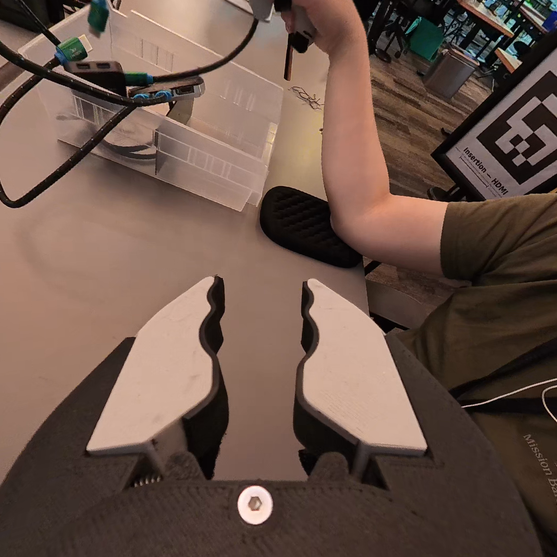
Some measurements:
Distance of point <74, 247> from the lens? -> ~32.6 cm.
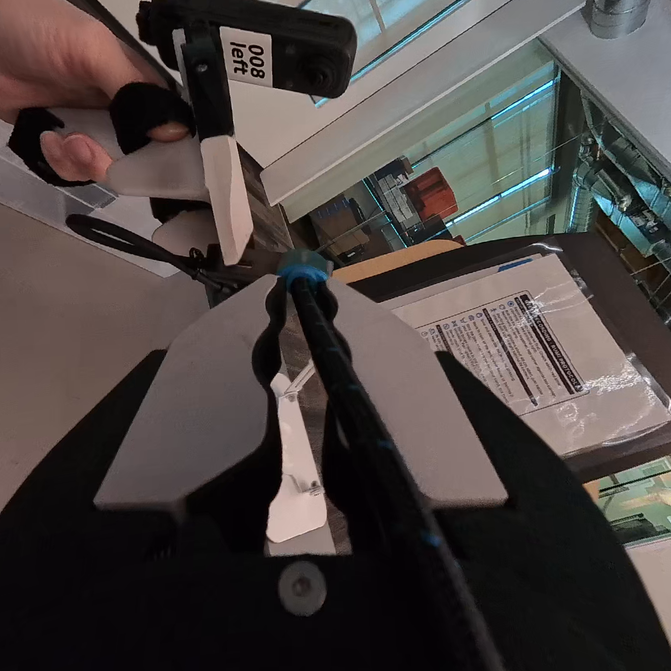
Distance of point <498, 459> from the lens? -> ~7.4 cm.
